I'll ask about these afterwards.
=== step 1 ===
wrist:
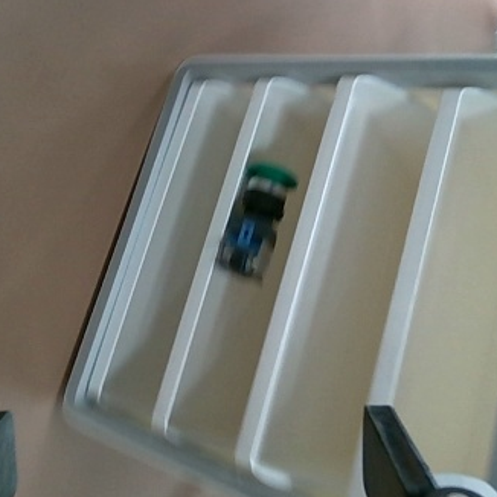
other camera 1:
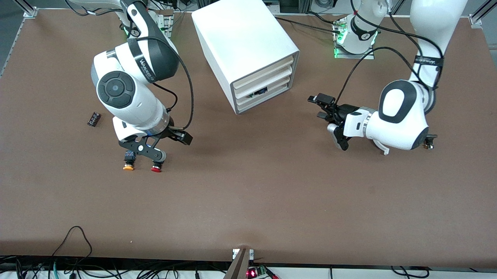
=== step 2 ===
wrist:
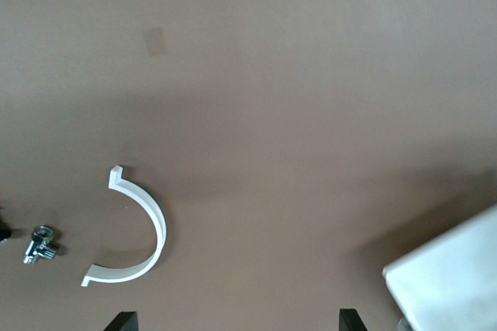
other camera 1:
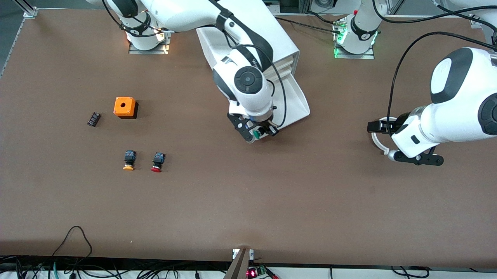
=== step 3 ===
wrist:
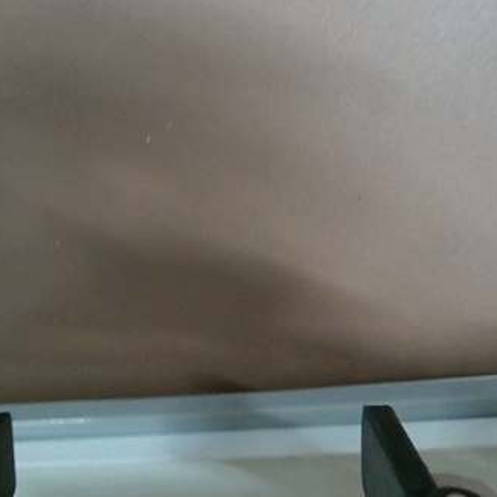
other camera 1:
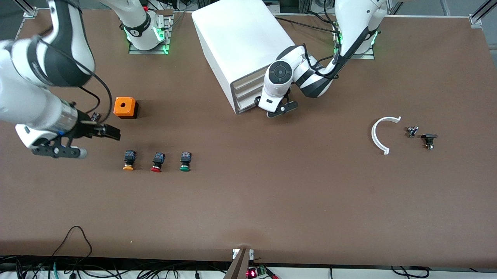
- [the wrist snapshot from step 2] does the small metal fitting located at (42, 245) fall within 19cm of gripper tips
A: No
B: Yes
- A
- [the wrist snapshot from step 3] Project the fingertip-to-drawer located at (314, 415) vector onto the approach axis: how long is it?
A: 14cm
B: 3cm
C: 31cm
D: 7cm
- B
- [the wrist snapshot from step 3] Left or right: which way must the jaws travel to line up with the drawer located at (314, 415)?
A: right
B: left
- A
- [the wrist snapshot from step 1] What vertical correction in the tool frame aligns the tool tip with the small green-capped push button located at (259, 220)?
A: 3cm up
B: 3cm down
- A
